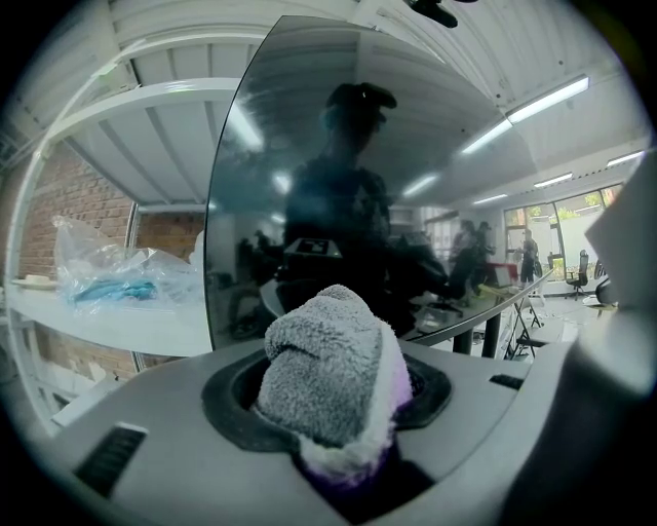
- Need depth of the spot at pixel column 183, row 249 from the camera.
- about 65.0 cm
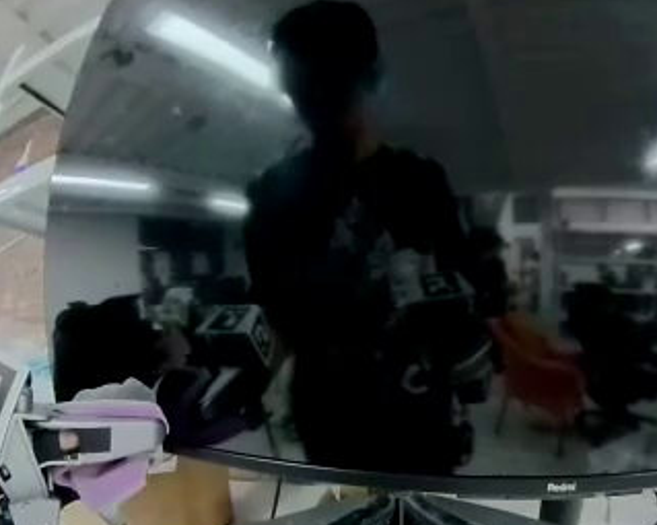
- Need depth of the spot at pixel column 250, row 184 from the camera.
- about 25.4 cm
